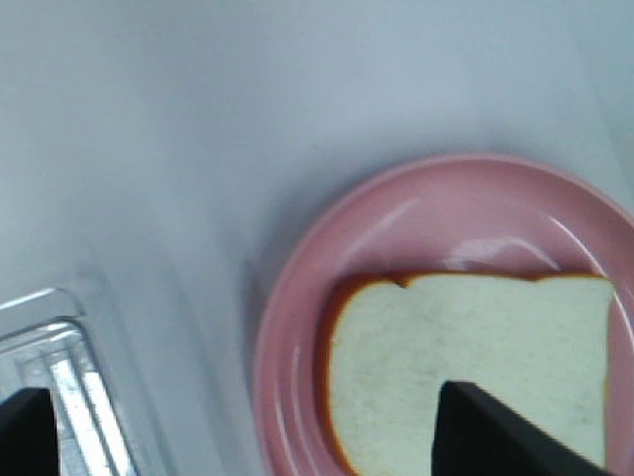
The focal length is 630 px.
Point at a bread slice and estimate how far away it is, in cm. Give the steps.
Position in the image: (398, 334)
Edges: (317, 386), (603, 389)
Size in pixels = √((603 − 317)² + (389 − 386)²) = 286 px
Real size ≈ 13.1 cm
Distance = focal length × real size / size in pixels = 630 × 13.1 / 286 = 28.9 cm
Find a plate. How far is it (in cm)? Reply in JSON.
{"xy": [473, 212], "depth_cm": 30.2}
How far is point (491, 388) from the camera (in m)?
0.286
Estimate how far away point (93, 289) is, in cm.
28.9
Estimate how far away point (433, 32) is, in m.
0.313
